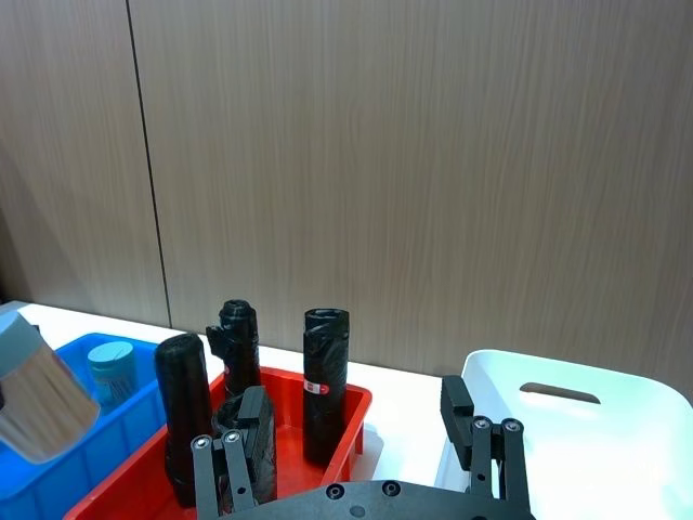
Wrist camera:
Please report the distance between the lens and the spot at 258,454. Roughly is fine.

14 cm.

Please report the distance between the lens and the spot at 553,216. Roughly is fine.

51 cm.

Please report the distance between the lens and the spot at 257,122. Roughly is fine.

59 cm.

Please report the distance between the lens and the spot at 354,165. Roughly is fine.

56 cm.

